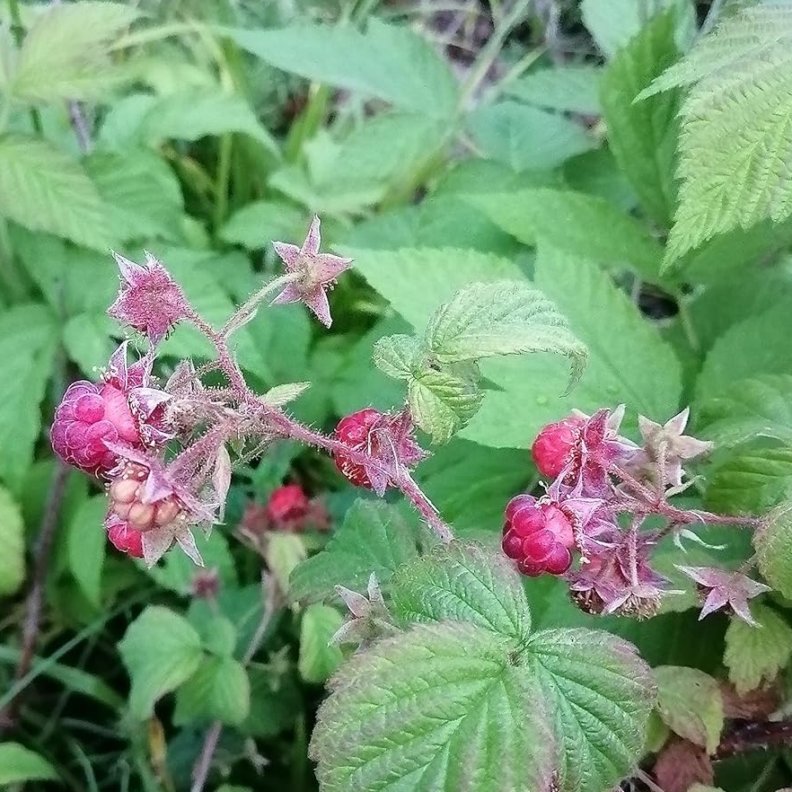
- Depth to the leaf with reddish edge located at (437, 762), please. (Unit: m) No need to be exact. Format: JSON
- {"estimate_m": 0.20}
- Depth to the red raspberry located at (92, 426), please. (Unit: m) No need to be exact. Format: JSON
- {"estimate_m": 0.20}
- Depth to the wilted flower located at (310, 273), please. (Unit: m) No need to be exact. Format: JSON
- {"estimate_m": 0.21}
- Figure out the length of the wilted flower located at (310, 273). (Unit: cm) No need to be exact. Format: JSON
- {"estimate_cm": 2}
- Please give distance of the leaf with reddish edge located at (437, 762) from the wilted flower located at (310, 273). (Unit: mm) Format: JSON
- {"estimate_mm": 82}
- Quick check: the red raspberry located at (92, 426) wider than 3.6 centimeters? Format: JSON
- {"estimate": false}
